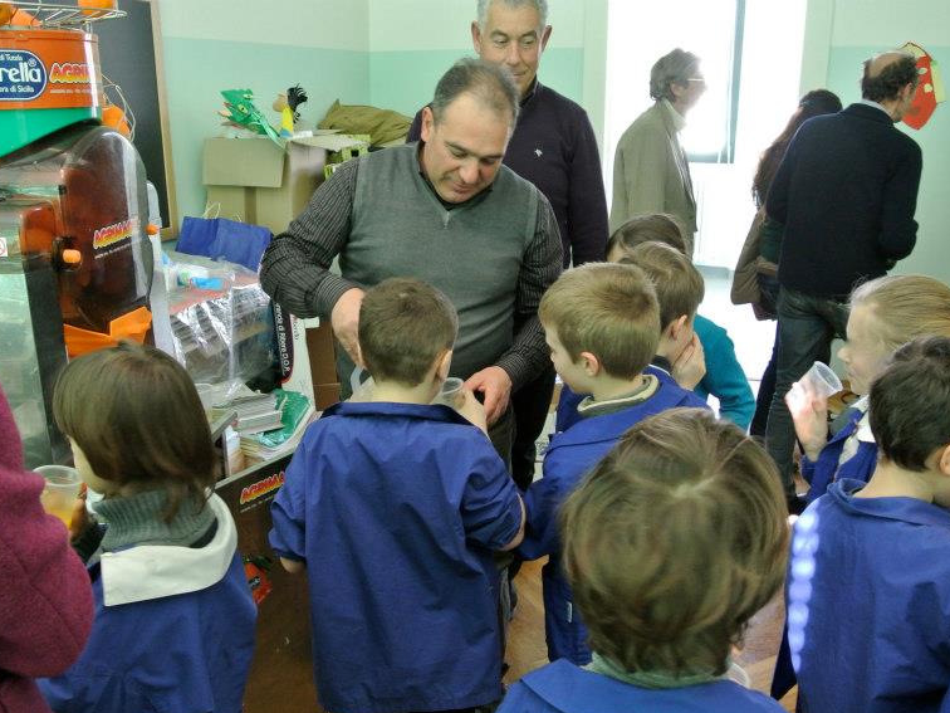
From the spot at x=860, y=4, how far is the bald man @ x=837, y=224? In m, please. Answer in JSON.
=> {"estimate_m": 1.36}
If I'm looking through this camera, how far away is the spot at x=877, y=690? In m, please. Answer in JSON.
=> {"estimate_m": 2.10}
distance camera the bald man @ x=837, y=224
In m, please. Answer in JSON.
=> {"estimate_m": 3.67}
Need the closer of the blue shopping bag @ x=224, y=240 and the hanging paper craft @ x=925, y=88 to the camera. Answer in JSON.
=> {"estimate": "blue shopping bag"}
What distance separates the hanging paper craft @ x=925, y=88 from the blue shopping bag @ x=224, y=240? In m, please. Answer in JSON.
=> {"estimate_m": 2.57}
Guess how far the spot at x=860, y=4 is from the lens. In m, please. Answer in JSON.
=> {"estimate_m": 4.61}
When you look at this picture and think about how far things are from the camera, which would you say is nearer, the spot at x=832, y=71 or the spot at x=344, y=669? Answer in JSON.
=> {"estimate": "spot at x=344, y=669"}
